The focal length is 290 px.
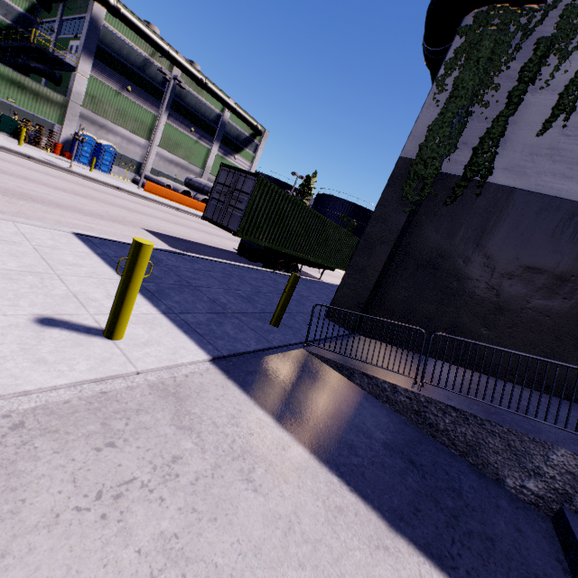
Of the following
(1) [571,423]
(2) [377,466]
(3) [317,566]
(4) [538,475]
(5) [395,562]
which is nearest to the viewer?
(3) [317,566]

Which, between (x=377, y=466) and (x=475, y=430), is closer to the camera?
(x=377, y=466)

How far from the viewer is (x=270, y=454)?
8.88 ft

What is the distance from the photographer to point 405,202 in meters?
7.68

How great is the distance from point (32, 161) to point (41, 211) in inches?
505

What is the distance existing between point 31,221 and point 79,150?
28.9 m

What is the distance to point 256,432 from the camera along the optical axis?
2912 mm

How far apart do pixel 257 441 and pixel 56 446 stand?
1582 millimetres

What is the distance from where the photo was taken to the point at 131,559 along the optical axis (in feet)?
5.18

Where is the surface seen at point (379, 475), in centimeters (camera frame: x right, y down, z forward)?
(96, 198, 306)

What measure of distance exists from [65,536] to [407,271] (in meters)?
8.06

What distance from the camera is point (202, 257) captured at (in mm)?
9484

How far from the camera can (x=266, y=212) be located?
11.7 meters

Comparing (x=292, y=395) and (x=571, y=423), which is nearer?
(x=292, y=395)

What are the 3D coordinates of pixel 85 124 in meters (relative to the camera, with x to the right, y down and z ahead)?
(-20.19, -16.34, 28.66)

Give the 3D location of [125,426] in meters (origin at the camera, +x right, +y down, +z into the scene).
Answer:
(-1.33, 1.12, 2.35)

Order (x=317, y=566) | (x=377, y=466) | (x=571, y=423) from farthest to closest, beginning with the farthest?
1. (x=571, y=423)
2. (x=377, y=466)
3. (x=317, y=566)

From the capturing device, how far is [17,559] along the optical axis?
1403 mm

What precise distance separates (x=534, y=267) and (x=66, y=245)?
9.89m

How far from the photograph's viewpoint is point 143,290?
16.5 feet

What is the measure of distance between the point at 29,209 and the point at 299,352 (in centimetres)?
820

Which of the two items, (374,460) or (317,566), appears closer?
(317,566)

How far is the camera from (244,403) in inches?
129
